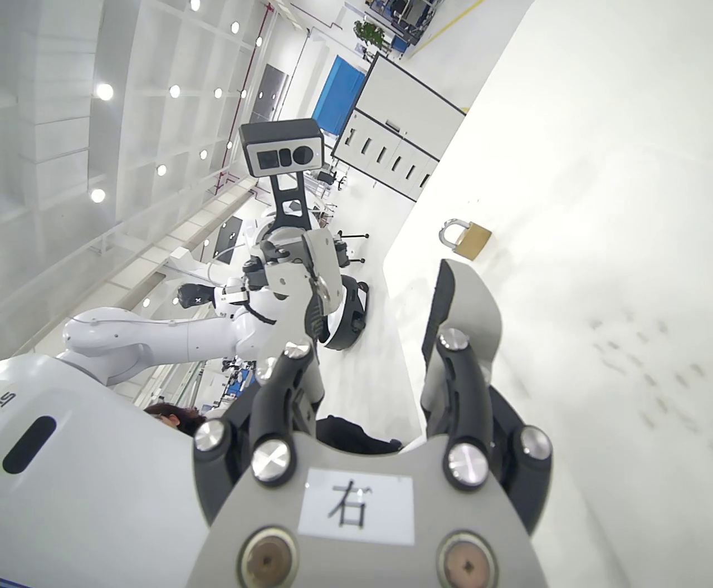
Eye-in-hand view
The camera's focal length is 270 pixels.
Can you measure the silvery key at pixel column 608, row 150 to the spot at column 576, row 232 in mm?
not in this picture
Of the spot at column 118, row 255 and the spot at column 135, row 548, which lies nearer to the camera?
spot at column 135, row 548
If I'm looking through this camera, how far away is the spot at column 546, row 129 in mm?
296
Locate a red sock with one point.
no red sock in this image
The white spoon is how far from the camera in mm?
white spoon not visible
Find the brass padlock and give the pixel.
column 470, row 239
